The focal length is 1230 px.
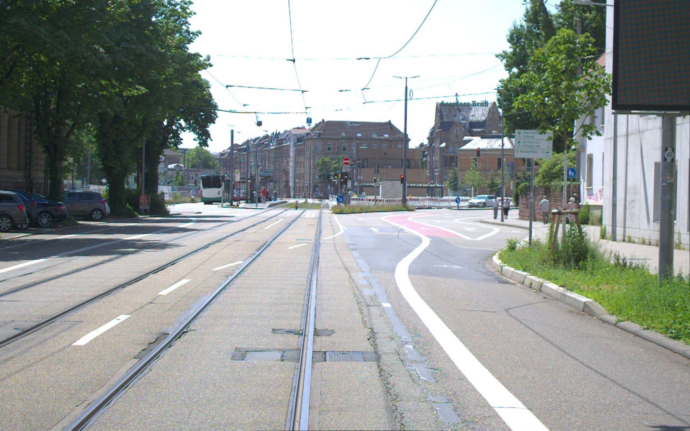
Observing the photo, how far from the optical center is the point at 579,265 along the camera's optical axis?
24687 millimetres

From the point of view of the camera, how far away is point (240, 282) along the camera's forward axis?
2116cm

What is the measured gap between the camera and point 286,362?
448 inches

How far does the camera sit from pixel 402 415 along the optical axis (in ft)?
28.5

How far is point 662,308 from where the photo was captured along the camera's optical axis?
15515mm

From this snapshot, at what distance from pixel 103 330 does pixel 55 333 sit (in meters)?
0.55

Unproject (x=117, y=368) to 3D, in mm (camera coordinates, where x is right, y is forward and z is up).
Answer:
(-1973, 10787, -1367)

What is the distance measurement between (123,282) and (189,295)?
8.26 feet

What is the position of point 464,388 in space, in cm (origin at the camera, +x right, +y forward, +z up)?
(101, 1024, -146)

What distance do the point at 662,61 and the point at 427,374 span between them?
29.3 ft

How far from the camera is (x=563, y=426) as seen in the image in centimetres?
854

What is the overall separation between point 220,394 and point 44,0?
2642cm

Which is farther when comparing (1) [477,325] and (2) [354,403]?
(1) [477,325]

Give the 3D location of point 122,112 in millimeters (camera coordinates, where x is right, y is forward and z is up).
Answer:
(-11330, 63460, 5075)

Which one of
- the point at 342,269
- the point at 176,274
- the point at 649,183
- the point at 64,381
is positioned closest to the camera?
the point at 64,381

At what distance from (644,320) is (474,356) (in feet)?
14.3

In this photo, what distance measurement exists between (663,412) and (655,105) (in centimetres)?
933

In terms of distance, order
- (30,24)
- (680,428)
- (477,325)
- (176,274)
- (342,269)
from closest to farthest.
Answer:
(680,428), (477,325), (176,274), (342,269), (30,24)

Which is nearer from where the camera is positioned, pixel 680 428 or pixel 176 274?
pixel 680 428

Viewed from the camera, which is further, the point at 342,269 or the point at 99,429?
the point at 342,269

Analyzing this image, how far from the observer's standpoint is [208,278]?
843 inches

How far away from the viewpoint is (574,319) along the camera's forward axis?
16.5 metres

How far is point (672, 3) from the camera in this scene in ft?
58.6
